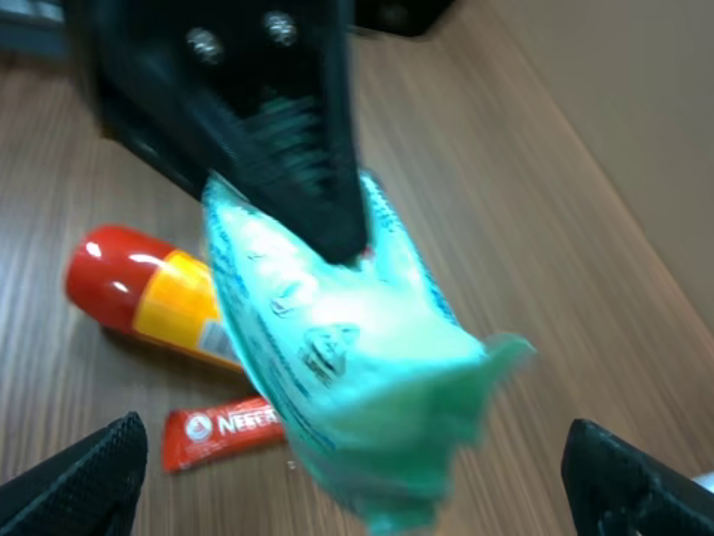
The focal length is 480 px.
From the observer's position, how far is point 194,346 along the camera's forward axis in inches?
11.16

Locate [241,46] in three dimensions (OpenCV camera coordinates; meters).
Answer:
(-0.029, -0.056, 0.121)

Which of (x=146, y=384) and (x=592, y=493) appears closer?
(x=592, y=493)

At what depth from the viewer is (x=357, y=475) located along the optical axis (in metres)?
0.09

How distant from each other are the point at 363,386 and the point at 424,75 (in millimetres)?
551

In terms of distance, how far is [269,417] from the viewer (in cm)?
29.3

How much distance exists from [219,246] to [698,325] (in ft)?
1.56

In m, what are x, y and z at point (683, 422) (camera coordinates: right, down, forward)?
(0.254, 0.120, 0.373)

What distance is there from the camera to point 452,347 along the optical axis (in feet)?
0.25

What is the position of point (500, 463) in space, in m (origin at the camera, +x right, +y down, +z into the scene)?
(0.096, 0.131, 0.322)

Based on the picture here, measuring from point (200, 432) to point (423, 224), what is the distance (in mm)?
252

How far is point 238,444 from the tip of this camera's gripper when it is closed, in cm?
21.1

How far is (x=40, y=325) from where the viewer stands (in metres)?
0.31

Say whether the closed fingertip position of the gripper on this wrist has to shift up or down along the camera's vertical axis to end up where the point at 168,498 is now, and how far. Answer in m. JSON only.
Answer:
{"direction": "down", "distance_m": 0.094}

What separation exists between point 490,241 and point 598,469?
0.37m

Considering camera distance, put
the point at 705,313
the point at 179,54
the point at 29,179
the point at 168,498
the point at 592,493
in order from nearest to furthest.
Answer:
the point at 592,493 < the point at 179,54 < the point at 168,498 < the point at 29,179 < the point at 705,313

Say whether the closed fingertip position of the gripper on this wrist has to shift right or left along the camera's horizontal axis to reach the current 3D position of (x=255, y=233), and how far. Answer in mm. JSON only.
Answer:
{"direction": "left", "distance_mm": 22}

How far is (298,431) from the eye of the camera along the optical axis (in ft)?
0.29

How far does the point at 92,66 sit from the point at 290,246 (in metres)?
0.08

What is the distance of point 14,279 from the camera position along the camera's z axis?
319 millimetres

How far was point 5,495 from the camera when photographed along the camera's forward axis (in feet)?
0.21

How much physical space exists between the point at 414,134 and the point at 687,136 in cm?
25.6

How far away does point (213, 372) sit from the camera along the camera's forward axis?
0.31m

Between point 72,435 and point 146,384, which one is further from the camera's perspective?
point 146,384

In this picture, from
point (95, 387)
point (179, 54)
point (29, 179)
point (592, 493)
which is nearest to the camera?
point (592, 493)

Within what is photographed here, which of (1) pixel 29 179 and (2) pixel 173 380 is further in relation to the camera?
(1) pixel 29 179

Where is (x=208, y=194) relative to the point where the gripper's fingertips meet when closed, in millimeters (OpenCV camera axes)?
(-37, -54, 28)
